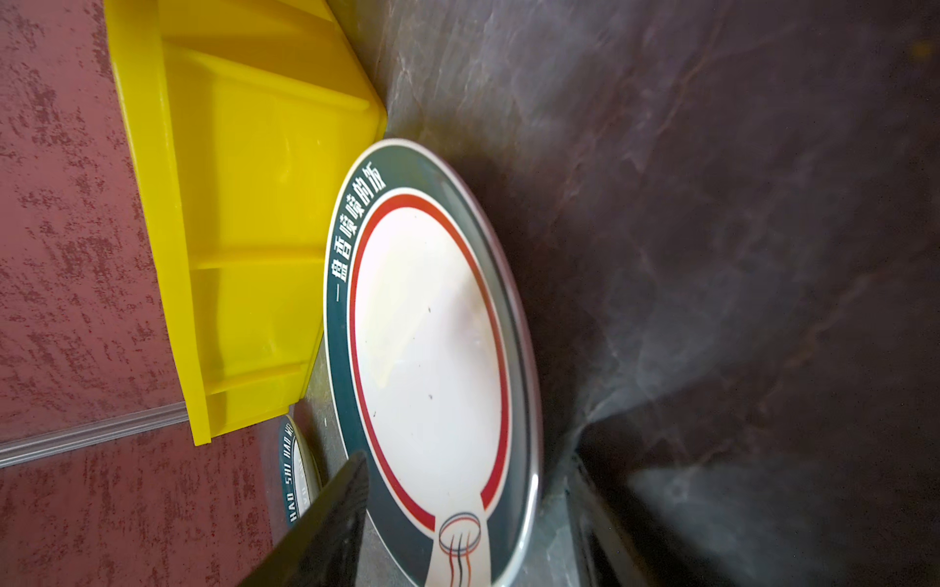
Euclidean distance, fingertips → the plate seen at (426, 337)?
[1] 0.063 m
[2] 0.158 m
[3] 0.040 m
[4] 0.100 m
1
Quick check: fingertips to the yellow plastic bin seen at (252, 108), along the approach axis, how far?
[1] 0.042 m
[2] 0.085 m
2
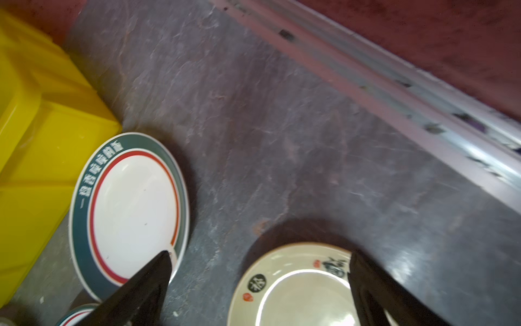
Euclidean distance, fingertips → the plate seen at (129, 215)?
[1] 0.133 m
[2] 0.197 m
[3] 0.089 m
2
